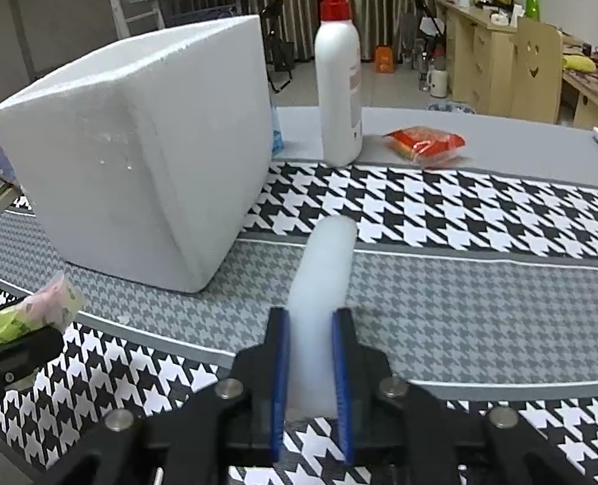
> depth from camera for the spot at pixel (288, 16)
(in m) Answer in a sentence.
The distance from the camera to the spot at pixel (288, 16) is 3.24m.
> For this image, determine the depth of the spot at pixel (207, 0). (in m) Answer in a sentence.
The depth of the spot at pixel (207, 0) is 3.23m.
> Which lies at a shorter distance from the camera: the spot at pixel (65, 397) or the spot at pixel (512, 5)? Answer in a sentence.
Looking at the spot at pixel (65, 397) and the spot at pixel (512, 5), what sits nearer the lens is the spot at pixel (65, 397).
